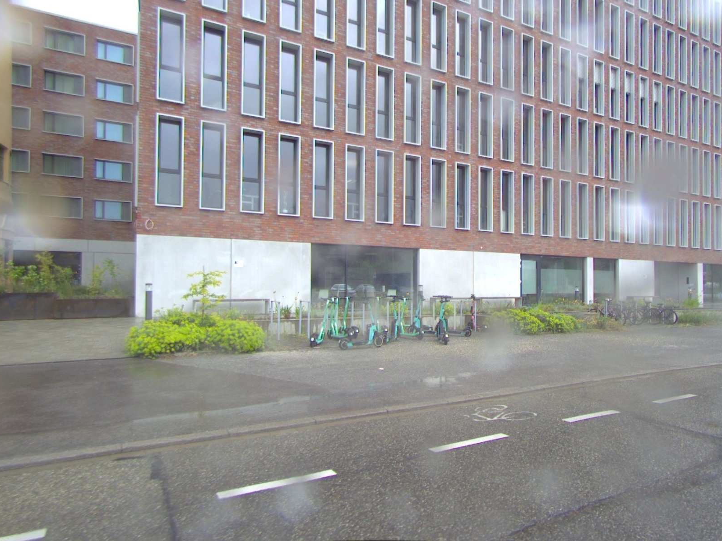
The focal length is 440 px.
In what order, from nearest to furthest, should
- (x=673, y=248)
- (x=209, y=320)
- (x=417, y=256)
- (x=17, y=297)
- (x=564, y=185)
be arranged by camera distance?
(x=209, y=320), (x=17, y=297), (x=417, y=256), (x=564, y=185), (x=673, y=248)

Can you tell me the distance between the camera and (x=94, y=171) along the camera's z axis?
116 ft

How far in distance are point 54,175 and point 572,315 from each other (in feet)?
120

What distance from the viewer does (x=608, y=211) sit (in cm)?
2457

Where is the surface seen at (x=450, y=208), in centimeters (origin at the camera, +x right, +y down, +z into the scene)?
(408, -268, 1994)

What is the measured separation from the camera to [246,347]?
32.5ft

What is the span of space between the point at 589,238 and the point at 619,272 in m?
3.18

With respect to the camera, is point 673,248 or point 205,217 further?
point 673,248

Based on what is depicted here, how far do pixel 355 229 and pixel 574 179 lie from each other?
13367 mm

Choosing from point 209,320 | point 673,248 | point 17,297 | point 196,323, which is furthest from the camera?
point 673,248

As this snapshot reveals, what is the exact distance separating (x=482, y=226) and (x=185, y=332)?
14945mm

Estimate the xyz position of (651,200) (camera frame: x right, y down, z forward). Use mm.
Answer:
(17838, -4101, 26505)

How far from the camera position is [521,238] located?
21.8 metres

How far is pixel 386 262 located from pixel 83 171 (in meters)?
26.6

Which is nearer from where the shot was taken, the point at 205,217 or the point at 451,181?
the point at 205,217

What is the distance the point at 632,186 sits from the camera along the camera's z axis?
2564 cm

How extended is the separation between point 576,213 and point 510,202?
484 cm

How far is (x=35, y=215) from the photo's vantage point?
110 ft

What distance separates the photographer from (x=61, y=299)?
1411cm

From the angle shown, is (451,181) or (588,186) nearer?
(451,181)

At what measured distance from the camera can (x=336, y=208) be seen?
1762cm

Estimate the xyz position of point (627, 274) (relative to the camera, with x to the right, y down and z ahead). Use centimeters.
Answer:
(1557, 25, 2530)

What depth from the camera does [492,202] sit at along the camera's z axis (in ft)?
69.4
